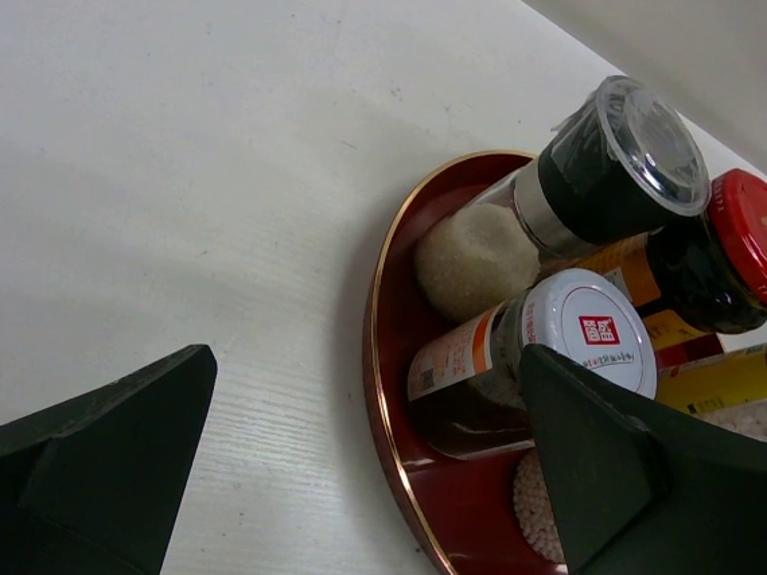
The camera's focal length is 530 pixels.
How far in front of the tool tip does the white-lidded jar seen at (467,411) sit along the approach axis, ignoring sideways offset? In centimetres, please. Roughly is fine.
about 2 centimeters

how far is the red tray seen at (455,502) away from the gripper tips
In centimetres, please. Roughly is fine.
about 13 centimeters

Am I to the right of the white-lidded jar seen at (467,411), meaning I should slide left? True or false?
false

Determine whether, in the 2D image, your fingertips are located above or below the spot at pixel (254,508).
above

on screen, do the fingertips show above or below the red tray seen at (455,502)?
above

